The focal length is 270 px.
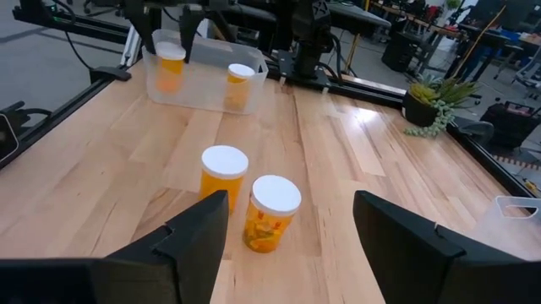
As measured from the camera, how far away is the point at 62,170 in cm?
29.5

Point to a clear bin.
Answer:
[203, 84]

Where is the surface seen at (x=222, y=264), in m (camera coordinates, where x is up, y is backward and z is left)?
(-0.101, -0.252, 0.043)

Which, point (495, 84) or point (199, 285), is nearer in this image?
point (199, 285)

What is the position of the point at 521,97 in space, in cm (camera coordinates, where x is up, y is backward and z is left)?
(86.0, -411.5, -380.8)

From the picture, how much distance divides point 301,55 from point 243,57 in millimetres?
160

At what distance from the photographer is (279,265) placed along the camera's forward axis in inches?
10.44

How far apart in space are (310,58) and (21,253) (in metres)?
0.595

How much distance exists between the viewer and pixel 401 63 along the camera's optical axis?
14.231 feet

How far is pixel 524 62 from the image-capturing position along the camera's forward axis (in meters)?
4.199

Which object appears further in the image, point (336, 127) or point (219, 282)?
point (336, 127)

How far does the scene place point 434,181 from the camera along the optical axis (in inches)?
18.08

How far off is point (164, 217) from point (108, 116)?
204mm

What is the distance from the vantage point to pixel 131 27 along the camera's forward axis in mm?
539

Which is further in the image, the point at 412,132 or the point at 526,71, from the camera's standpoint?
the point at 526,71

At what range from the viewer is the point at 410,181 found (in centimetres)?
44.1

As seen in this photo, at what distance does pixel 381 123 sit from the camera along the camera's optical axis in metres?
0.599

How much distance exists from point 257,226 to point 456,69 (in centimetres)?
474.2
